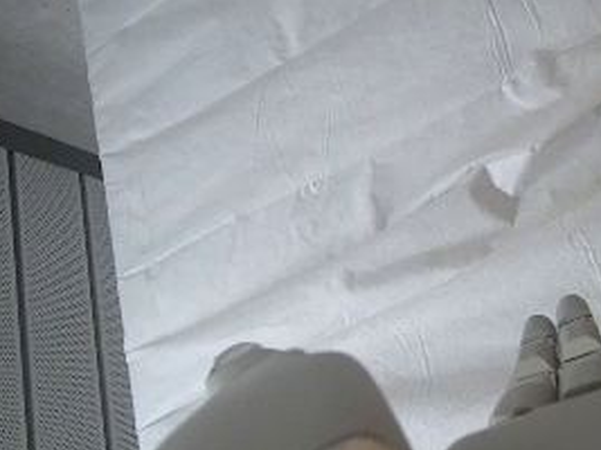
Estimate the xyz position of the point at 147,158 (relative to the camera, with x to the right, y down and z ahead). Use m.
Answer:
(-0.228, -0.093, 0.934)

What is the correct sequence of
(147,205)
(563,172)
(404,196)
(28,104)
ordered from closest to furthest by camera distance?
(563,172) < (404,196) < (147,205) < (28,104)

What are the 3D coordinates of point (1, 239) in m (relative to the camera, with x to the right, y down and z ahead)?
(-0.726, 0.049, 1.577)

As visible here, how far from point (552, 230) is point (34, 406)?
137.6cm

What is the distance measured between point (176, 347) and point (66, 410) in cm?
87.3

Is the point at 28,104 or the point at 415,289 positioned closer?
the point at 415,289

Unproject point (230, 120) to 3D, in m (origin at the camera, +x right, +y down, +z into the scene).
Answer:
(-0.093, -0.144, 0.852)

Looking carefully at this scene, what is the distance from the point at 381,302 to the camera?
624 mm

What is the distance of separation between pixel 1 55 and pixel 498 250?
1362 millimetres

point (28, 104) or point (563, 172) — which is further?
point (28, 104)

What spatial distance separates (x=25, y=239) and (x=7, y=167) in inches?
7.44

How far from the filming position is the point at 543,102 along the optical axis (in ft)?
1.918

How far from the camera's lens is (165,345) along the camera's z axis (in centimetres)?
82.5

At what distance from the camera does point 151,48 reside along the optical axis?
98.5 cm

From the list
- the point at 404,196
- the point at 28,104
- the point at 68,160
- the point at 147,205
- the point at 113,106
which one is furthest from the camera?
the point at 68,160

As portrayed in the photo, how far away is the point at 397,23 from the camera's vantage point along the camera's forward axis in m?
0.716

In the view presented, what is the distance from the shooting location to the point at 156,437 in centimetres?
79.6

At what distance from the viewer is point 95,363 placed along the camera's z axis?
162.0 cm

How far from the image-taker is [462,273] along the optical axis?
1.921 ft

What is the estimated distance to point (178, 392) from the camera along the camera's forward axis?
2.567ft

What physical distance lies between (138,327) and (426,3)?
0.616 m

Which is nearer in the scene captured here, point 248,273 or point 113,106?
point 248,273

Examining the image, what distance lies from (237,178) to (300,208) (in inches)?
4.55
